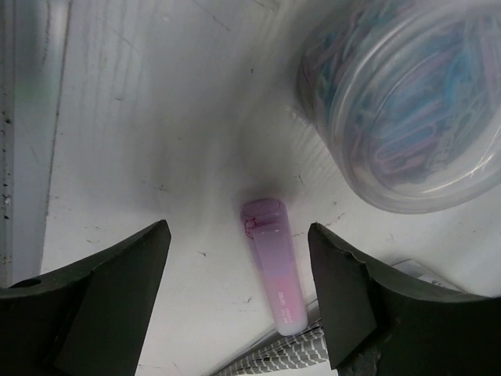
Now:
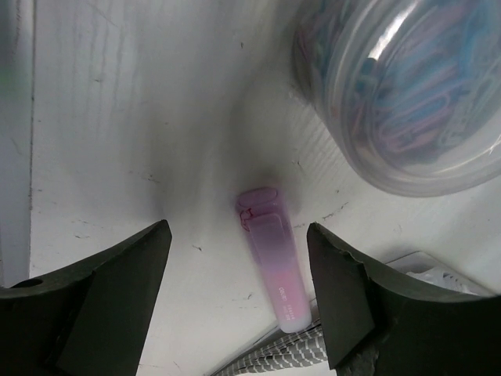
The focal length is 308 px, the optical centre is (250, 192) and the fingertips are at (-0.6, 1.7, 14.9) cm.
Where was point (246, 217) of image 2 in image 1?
[251, 226]
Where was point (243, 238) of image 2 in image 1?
[246, 245]
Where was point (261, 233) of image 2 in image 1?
[263, 241]
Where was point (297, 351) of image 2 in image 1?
[293, 353]
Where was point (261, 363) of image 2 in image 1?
[259, 364]
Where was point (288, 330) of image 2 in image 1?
[285, 333]
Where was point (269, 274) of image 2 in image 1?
[269, 279]
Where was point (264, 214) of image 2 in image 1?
[267, 223]
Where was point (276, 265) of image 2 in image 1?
[276, 271]
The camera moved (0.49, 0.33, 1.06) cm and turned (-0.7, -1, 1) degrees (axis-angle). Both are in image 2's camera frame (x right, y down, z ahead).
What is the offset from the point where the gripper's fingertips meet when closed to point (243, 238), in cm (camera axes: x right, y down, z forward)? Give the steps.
Match in image 1: (246, 245)
Lens distortion: small
With the camera's turn undone = (246, 245) rotated by (0.7, 1, -1) degrees = (252, 241)
Parallax in x = 252 − 243 = 9 px, too small to triangulate
Estimated depth ≈ 16.9 cm
Right of the camera = (x − centre x) × depth ÷ focal length = (243 − 250) × 16.9 ÷ 308 = -0.4 cm
Down from the camera = (y − centre y) × depth ÷ focal length = (238 − 192) × 16.9 ÷ 308 = 2.5 cm
Offset = (right, down, depth) − fingertips = (-0.4, 2.5, 16.9) − (-0.6, 1.7, 14.9) = (0.2, 0.8, 2.0) cm
Between the fingers? no
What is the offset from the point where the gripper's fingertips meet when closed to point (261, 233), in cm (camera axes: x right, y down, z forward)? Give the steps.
Match in image 1: (263, 241)
Lens distortion: small
With the camera's turn undone = (263, 241) rotated by (0.7, 1, -1) degrees = (269, 237)
Parallax in x = 269 − 261 = 8 px, too small to triangulate
Estimated depth ≈ 14.8 cm
Right of the camera = (x − centre x) × depth ÷ focal length = (261 − 250) × 14.8 ÷ 308 = 0.5 cm
Down from the camera = (y − centre y) × depth ÷ focal length = (233 − 192) × 14.8 ÷ 308 = 2.0 cm
Offset = (right, down, depth) − fingertips = (0.5, 2.0, 14.8) − (-0.6, 1.7, 14.9) = (1.1, 0.3, -0.1) cm
Between the fingers? yes
